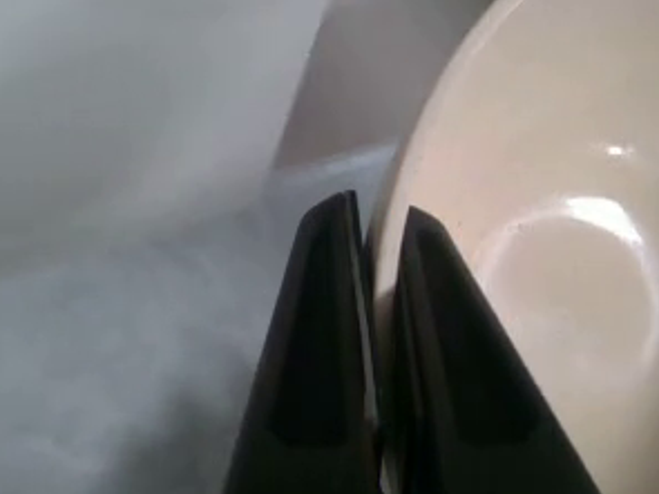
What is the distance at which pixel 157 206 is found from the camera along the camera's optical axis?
578 millimetres

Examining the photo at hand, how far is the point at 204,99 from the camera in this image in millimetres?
399

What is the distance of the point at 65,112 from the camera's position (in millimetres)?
349

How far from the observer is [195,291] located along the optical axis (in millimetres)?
736

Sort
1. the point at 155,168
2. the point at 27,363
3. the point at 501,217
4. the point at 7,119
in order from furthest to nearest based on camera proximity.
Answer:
the point at 27,363 > the point at 155,168 > the point at 7,119 > the point at 501,217

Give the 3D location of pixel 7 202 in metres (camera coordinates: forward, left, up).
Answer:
(0.441, 0.196, 0.027)

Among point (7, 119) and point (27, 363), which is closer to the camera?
point (7, 119)

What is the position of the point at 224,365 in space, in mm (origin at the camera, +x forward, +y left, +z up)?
(729, 106, -119)

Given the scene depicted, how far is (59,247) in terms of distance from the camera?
589mm

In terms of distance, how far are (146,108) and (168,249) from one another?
375mm

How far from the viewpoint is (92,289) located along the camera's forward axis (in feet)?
2.34

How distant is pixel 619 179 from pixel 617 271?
0.078 ft

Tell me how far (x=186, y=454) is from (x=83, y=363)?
133 mm

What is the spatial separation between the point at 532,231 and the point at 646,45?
0.05m

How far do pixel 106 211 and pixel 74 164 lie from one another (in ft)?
0.39

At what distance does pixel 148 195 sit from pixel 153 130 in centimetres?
12.8

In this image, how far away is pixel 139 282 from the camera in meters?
0.72

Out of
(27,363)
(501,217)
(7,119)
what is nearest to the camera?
(501,217)

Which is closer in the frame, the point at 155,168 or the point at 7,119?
the point at 7,119

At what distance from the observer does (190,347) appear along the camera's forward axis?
2.378 feet

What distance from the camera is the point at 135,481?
689mm

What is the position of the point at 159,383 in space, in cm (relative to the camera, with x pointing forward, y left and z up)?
(71.1, 16.7, -13.4)
